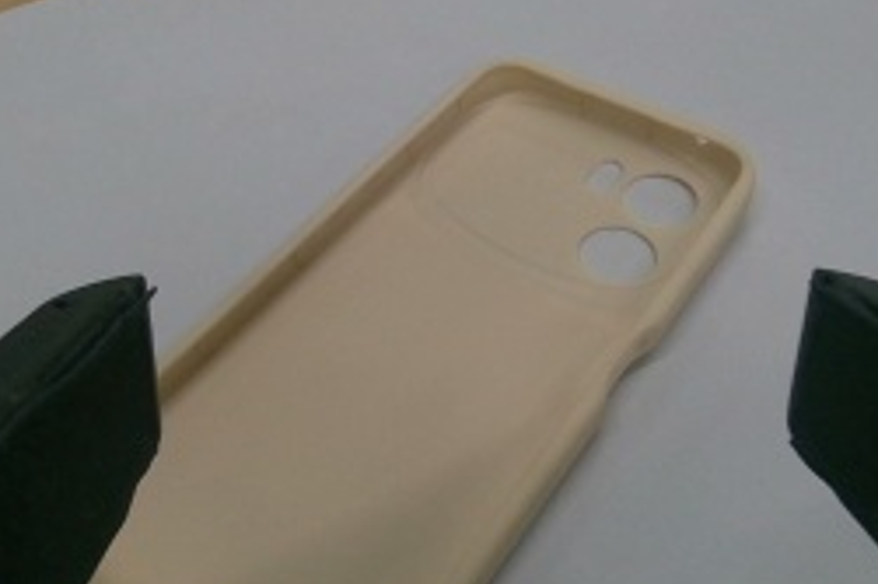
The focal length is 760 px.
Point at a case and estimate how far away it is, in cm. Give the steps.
Position in the image: (442, 372)
Endpoints: (253, 283), (550, 492)
Span in the image = √((550 − 253)² + (492 − 283)²) = 363 px
Real span ≈ 8.4 cm
Depth = focal length × real span ÷ span in the image = 760 × 8.4 ÷ 363 = 17.6 cm
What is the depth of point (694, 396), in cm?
15.8
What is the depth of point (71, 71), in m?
0.252
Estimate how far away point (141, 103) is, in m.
0.238
